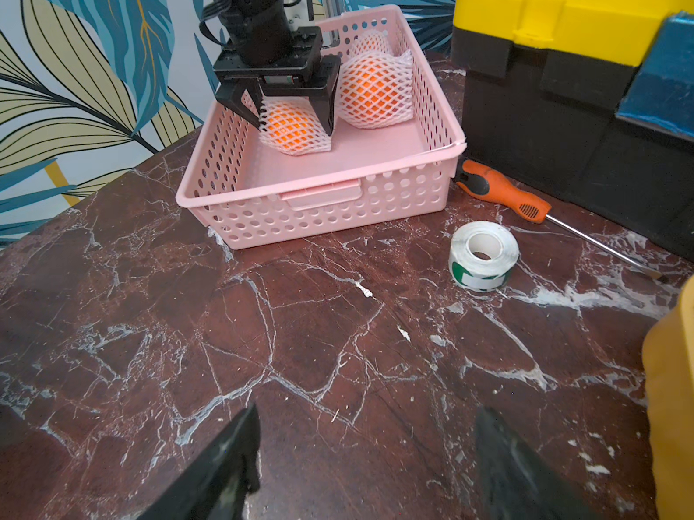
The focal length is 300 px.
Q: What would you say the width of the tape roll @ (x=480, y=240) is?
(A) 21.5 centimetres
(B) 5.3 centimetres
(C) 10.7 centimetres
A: B
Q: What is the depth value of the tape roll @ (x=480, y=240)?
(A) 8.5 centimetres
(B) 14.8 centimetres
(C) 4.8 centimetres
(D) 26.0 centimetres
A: D
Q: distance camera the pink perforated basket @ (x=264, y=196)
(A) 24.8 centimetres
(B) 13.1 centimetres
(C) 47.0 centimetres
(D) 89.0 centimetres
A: A
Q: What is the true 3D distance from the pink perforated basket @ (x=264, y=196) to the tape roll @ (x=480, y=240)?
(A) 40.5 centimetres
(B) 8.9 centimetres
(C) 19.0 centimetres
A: C
